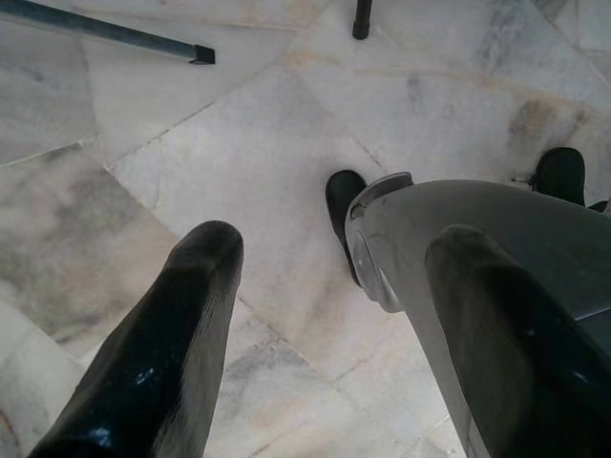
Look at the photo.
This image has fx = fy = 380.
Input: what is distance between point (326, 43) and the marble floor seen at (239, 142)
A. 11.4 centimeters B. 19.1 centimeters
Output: B. 19.1 centimeters
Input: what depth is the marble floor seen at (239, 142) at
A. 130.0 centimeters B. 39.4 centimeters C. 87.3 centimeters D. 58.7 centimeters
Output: D. 58.7 centimeters
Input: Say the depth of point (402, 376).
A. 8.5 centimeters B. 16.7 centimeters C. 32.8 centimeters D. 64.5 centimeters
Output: D. 64.5 centimeters
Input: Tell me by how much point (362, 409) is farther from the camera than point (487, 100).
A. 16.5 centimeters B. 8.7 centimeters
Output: B. 8.7 centimeters
